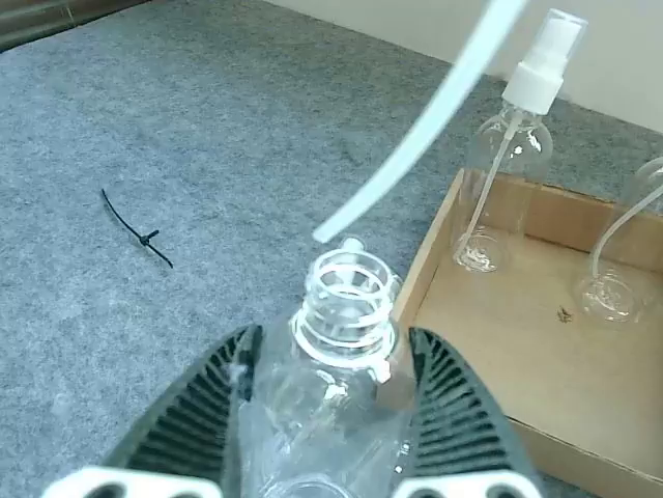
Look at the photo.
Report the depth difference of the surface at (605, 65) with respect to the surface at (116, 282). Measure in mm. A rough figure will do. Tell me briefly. By about 101 mm.
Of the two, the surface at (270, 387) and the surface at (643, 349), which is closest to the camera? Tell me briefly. The surface at (270, 387), I think.
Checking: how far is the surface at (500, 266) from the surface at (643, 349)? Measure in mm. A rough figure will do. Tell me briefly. Approximately 87 mm.
